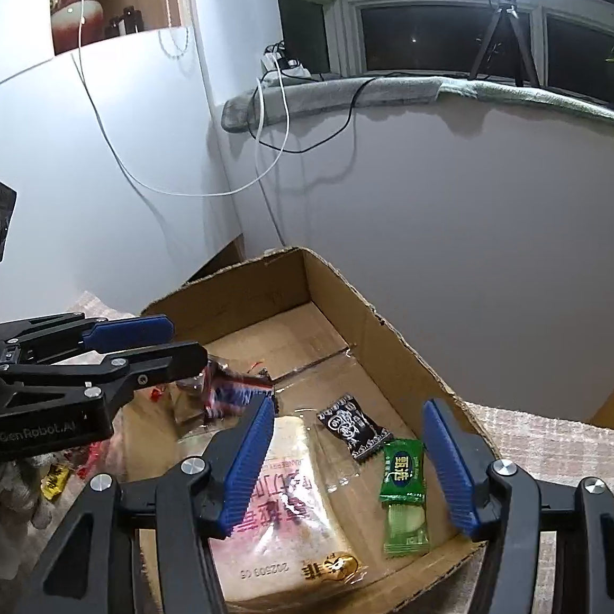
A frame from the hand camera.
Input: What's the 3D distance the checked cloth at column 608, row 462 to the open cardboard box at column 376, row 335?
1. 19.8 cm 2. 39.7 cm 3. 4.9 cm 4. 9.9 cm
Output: 1
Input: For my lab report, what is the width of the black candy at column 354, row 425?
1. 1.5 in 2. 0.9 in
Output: 2
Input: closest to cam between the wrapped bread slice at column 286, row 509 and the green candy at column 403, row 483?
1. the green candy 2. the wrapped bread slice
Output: 2
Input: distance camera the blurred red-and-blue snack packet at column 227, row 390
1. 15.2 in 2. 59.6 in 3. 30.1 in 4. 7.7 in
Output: 4
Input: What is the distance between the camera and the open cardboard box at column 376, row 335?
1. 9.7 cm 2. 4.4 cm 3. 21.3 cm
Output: 3
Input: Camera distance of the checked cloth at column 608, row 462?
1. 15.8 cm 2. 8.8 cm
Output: 1
